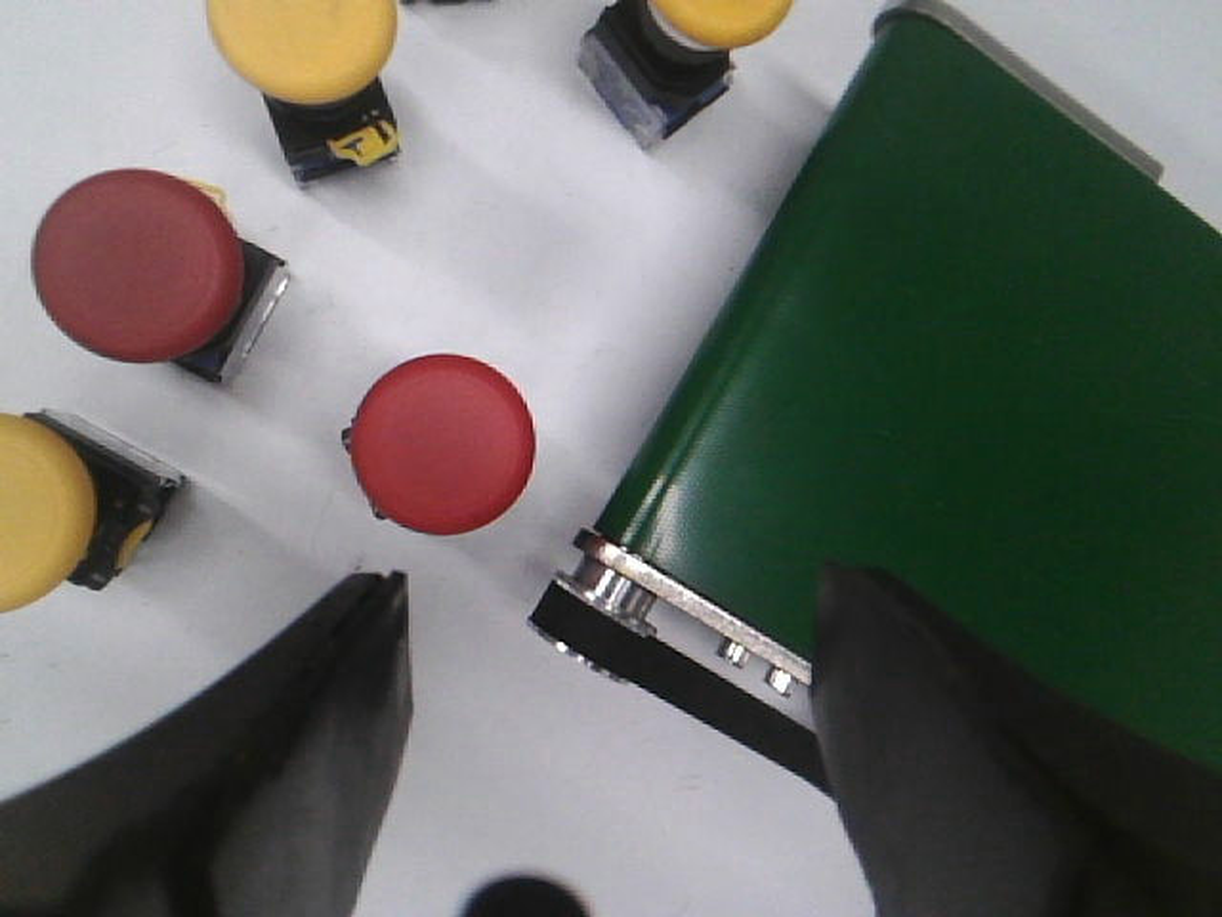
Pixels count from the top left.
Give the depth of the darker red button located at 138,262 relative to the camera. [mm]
Approx. 185 mm
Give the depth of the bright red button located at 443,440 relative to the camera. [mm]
Approx. 196 mm
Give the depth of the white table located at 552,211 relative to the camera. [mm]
Approx. 280 mm
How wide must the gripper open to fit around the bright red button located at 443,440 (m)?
Approx. 0.038 m
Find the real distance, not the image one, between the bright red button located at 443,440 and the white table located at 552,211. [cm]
Approx. 10.8 cm
